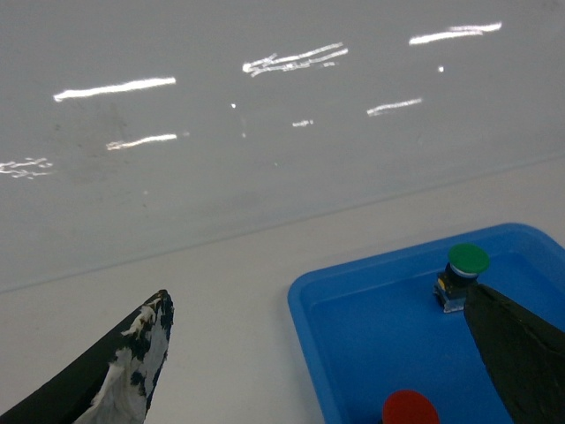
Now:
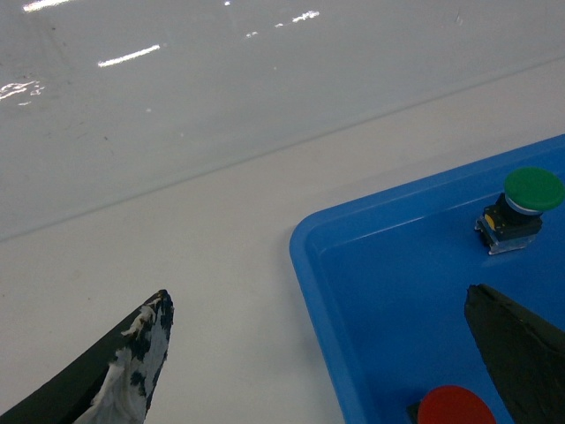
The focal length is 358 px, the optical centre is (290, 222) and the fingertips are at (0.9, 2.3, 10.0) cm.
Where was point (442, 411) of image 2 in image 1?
[400, 408]
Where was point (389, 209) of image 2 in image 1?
[367, 273]
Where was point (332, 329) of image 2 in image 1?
[320, 360]
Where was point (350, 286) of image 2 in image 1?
[335, 333]
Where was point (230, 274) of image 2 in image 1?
[236, 319]
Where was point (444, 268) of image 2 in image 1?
[409, 322]
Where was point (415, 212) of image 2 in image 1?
[387, 277]
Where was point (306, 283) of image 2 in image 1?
[301, 327]
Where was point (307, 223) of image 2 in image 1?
[302, 280]
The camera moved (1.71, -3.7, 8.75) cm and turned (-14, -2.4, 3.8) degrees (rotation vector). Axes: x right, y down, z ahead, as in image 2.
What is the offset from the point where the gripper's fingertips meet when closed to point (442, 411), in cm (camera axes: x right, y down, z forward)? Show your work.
Match in image 1: (400, 408)
Lens distortion: small
Without the rotation = (400, 408) rotated by (14, 2.4, -3.8) degrees = (415, 302)
Disparity in y = 302 - 411 = -109 px
Pixels from centre = 302 - 222 = 80 px
Depth = (focal length * move down - pixels from centre * move ahead) / disparity = (358 * (-3.7) - 80 * 8.75) / (-109) = (-1324.6 - 700) / (-109) = -2024.6 / (-109) = 18.6 cm
Right of the camera = (x - centre x) * depth / focal length = (442 - 290) * 18.6 / 358 = 7.9 cm
Down from the camera = (y - centre y) * depth / focal length = (411 - 222) * 18.6 / 358 = 9.8 cm
From the fingertips = (right, down, depth) - fingertips = (7.9, 9.8, 18.6) - (0.9, 2.3, 10.0) = (7.0, 7.5, 8.6) cm
If I closed now, would that point be between the fingertips? no
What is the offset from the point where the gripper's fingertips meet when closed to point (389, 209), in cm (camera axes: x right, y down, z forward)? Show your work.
Match in image 1: (367, 273)
Lens distortion: small
Without the rotation = (367, 273) rotated by (14, 2.4, -3.8) degrees = (383, 179)
Disparity in y = 179 - 209 = -30 px
Pixels from centre = 179 - 222 = -43 px
Depth = (focal length * move down - pixels from centre * move ahead) / disparity = (358 * (-3.7) - (-43) * 8.75) / (-30) = (-1324.6 - (-376.25)) / (-30) = -948.35 / (-30) = 31.6 cm
Right of the camera = (x - centre x) * depth / focal length = (389 - 290) * 31.6 / 358 = 8.7 cm
Down from the camera = (y - centre y) * depth / focal length = (209 - 222) * 31.6 / 358 = -1.1 cm
From the fingertips = (right, down, depth) - fingertips = (8.7, -1.1, 31.6) - (0.9, 2.3, 10.0) = (7.8, -3.4, 21.6) cm
If I closed now, would that point be between the fingertips? no
